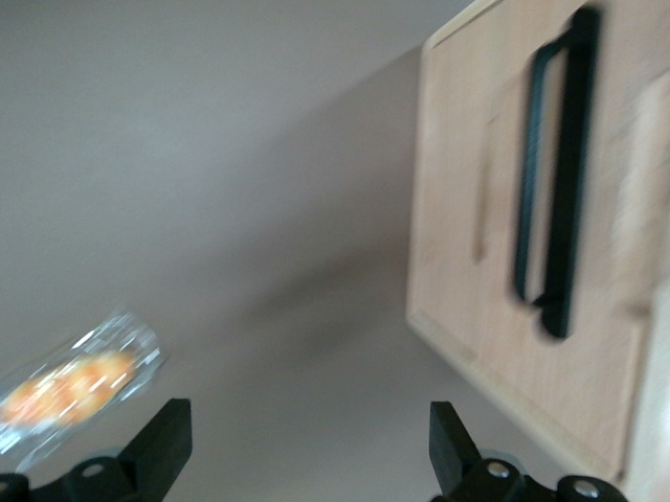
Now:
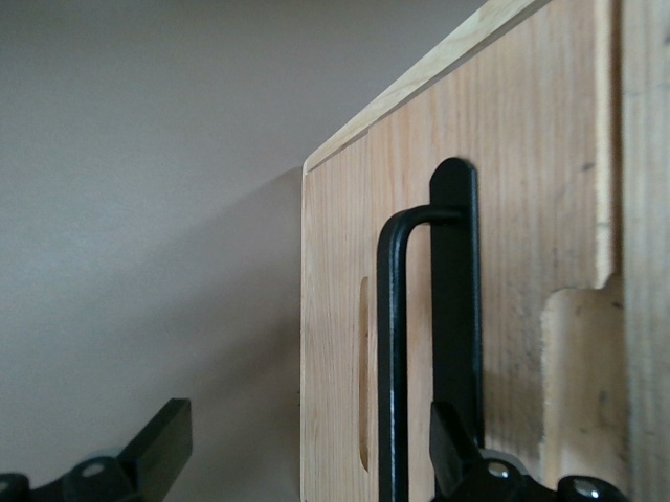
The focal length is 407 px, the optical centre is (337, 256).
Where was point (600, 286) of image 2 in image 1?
out of view
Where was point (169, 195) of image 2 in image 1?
[321, 66]
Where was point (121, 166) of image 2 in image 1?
[287, 41]
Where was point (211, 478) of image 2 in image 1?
[346, 289]
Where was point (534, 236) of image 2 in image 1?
[643, 47]
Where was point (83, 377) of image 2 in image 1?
[262, 204]
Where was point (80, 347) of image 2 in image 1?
[260, 183]
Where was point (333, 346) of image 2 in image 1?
[452, 185]
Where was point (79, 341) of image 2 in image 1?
[259, 178]
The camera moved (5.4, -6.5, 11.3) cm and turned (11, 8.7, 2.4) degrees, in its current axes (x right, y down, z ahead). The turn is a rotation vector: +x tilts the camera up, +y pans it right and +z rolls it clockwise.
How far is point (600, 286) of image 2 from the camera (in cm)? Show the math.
In image 1: out of view, so can't triangulate
Depth ~ 12.0 cm
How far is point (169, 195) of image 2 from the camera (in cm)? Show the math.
In image 1: (321, 66)
Lens distortion: small
Corrected for the turn = (321, 66) rotated by (-11, -8.7, -2.4) degrees = (255, 154)
Shift in x = 255 - 169 = 86 px
Pixels from centre = 255 - 337 = -82 px
Depth = (focal length * move right - pixels from centre * move ahead) / shift = (407 * 5.4 - (-82) * 11.3) / 86 = (2197.8 - (-926.6)) / 86 = 3124.4 / 86 = 36.3 cm
